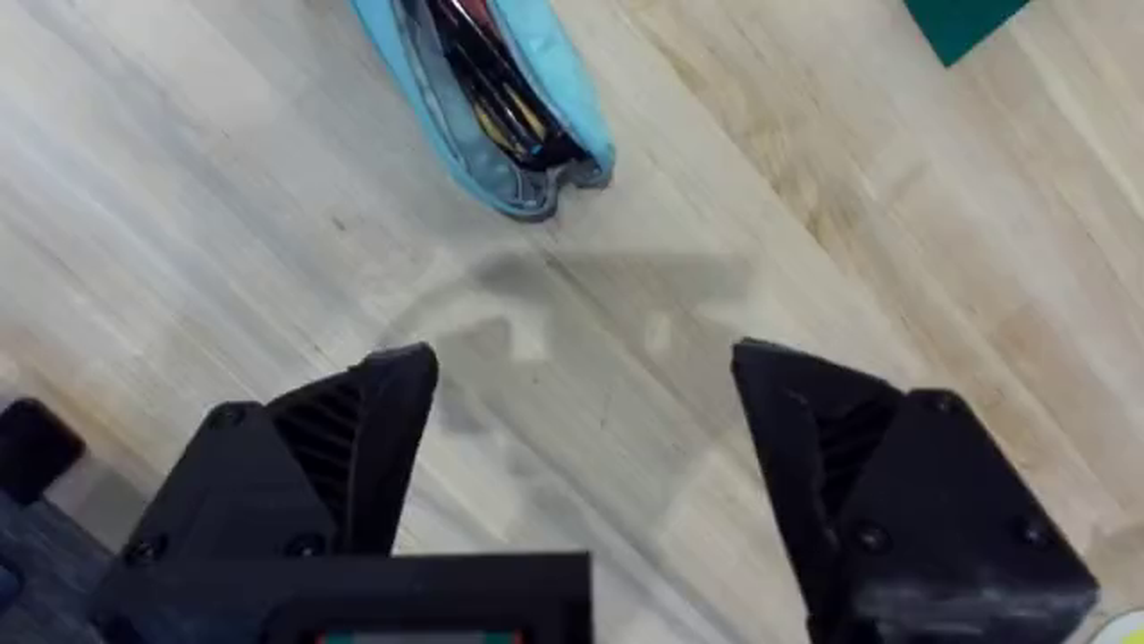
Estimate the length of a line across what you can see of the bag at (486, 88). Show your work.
True size: about 8.1 cm
Endpoints: (422, 125), (568, 42)
Size in the image = sqrt((568 - 422)^2 + (125 - 42)^2) = 168 px
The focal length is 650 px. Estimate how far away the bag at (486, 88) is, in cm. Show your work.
Depth = focal length * true size / size in the image = 650 * 8.1 / 168 = 31.3 cm
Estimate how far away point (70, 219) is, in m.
0.370
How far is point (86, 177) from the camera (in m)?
0.369
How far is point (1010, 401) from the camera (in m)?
0.452
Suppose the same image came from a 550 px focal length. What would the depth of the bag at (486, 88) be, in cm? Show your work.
Depth = focal length * true size / size in the image = 550 * 8.1 / 168 = 26.5 cm
